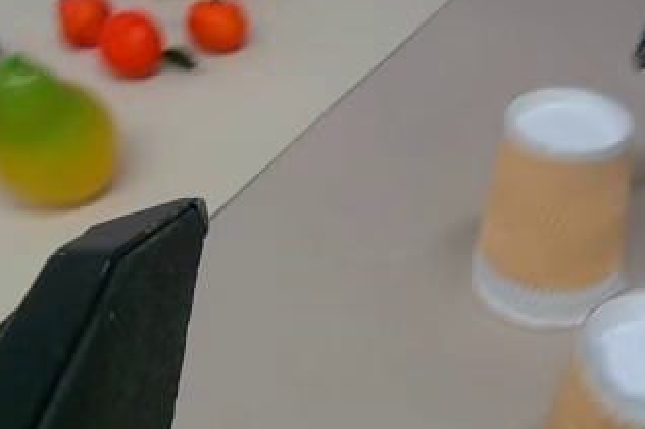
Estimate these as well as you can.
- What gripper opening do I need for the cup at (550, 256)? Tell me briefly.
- Edge to edge, the cup at (550, 256) spans 0.058 m.
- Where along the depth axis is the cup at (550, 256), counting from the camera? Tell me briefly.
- The distance between the lens and the cup at (550, 256) is 0.337 m.
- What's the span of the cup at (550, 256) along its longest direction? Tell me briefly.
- At full length, the cup at (550, 256) measures close to 0.102 m.
